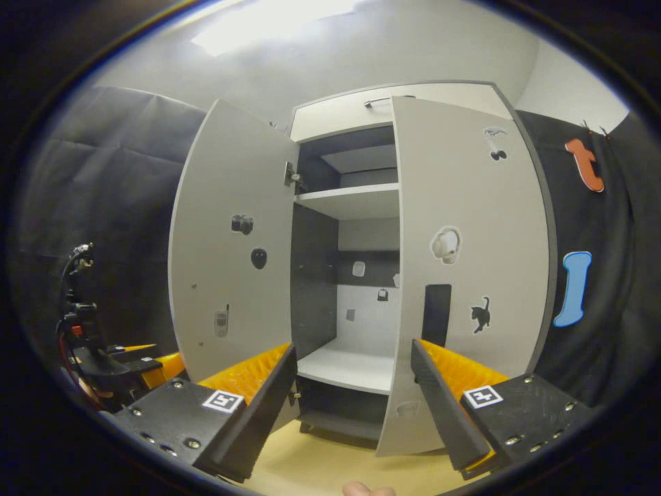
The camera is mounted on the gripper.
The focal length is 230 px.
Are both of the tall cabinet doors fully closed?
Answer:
No, they are open.
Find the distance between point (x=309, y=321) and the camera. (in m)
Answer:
I'd estimate 0.556m.
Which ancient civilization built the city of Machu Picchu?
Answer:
Machu Picchu was built by the Inca civilization.
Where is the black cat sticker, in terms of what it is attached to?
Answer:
The black cat sticker is on the right-hand door of the cabinet.
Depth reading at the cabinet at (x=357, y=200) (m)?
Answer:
It's roughly 0.471m from the lens.
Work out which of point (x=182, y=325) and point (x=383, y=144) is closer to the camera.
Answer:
Point (x=182, y=325) is closer.
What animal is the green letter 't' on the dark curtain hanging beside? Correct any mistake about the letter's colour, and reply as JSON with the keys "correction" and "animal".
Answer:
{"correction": "The letter 't' is red-orange, not green.", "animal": "cat"}
